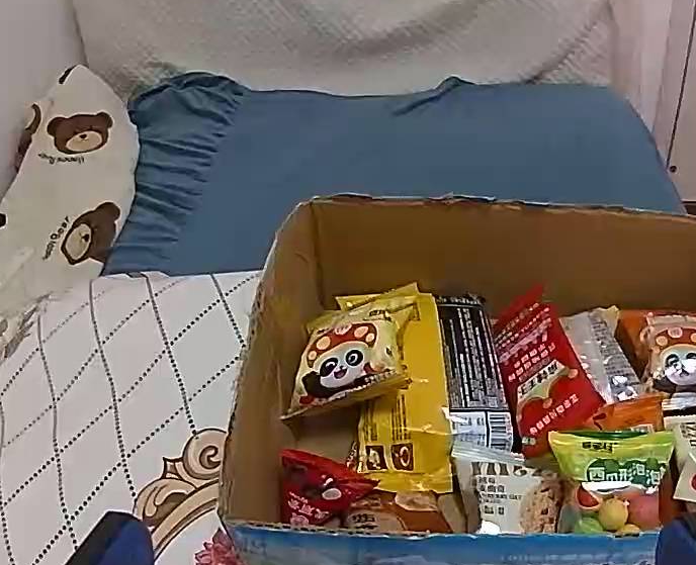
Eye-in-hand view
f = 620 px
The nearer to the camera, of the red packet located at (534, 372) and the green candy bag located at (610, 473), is the green candy bag.
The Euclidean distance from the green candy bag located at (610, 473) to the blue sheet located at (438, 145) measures 47.9 inches.
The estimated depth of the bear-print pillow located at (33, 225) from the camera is 45.4 inches.
